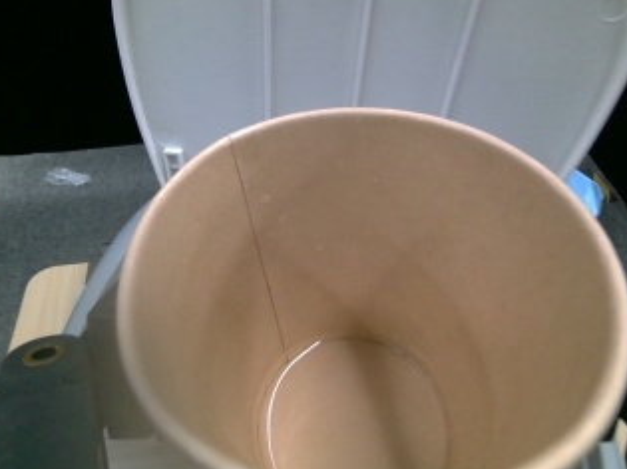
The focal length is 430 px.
Operator: distance from camera to the spot at pixel (514, 54), in cm? Tell me briefly.
Robot: Approximately 14.4 cm.
Operator: Distance of the spot at pixel (251, 116) from the lens, in cm? Answer in a sentence.
Robot: It's roughly 16.4 cm from the lens.
Operator: Quick check: how far is the spot at pixel (82, 257) from the spot at pixel (196, 263), in cm? Answer in a sentence.
Robot: It's about 135.4 cm.
Operator: Looking at this photo, what's the depth of the spot at pixel (554, 112), in cm? Tell me briefly.
Robot: Somewhere near 15.1 cm.
Operator: The spot at pixel (245, 233) and the spot at pixel (82, 257): which is further from the camera? Answer in a sentence.
Robot: The spot at pixel (82, 257), it's more distant.
Operator: Looking at this photo, what's the depth of the spot at pixel (271, 344), in cm? Tell me briefly.
Robot: Depth: 15.7 cm.
Operator: Not the pixel distance, the real one: how far is the spot at pixel (271, 344) from the spot at pixel (251, 116), in cm? Tell me briefly.
Robot: Approximately 8.6 cm.
Operator: Depth reading at the spot at pixel (196, 263), in cm? Tell me briefly.
Robot: Around 9.2 cm.
